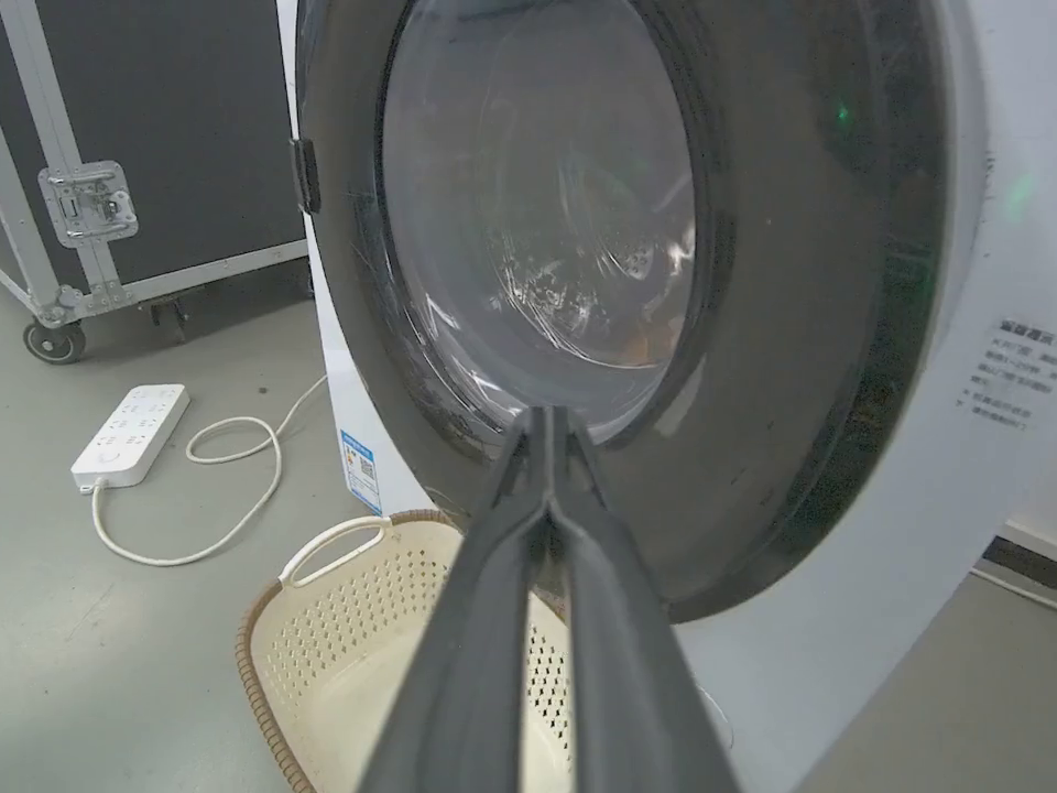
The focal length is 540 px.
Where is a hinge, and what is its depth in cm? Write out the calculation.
Pixel: (84, 196)
Edge pixels: (79, 169), (99, 240)
Size in pixels = √((99 - 79)² + (240 - 169)²) = 74 px
Actual size ≈ 11.5 cm
Distance = focal length · actual size / size in pixels = 540 · 11.5 / 74 = 83.9 cm
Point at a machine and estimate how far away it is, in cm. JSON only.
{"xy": [780, 229], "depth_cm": 24.1}
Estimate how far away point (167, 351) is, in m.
1.126
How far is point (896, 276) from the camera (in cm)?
21.4
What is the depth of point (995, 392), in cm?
23.4
